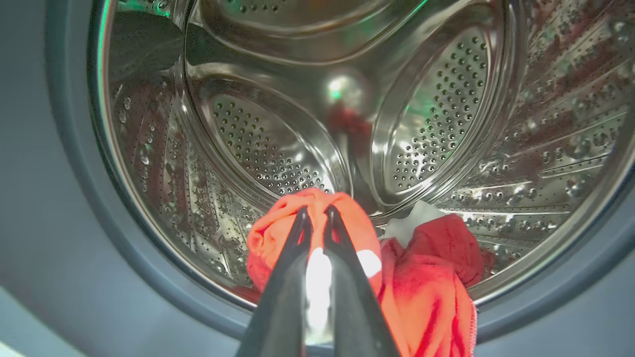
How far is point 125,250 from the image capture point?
141mm

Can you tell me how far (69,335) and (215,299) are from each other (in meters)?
0.098

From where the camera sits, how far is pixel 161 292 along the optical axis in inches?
6.12

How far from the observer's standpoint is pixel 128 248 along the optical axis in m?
0.143

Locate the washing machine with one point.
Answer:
(278, 149)

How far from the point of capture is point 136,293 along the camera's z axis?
0.456ft

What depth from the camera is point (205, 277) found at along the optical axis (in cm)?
19.2

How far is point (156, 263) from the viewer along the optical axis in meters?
0.161

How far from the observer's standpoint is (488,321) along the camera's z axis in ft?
0.553

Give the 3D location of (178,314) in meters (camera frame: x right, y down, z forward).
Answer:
(-0.092, 0.095, 0.158)

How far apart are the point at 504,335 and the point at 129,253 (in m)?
0.249

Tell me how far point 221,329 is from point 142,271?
0.225 ft

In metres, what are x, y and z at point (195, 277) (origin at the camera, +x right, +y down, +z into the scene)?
(-0.094, 0.082, 0.186)

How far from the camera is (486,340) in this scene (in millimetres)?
163
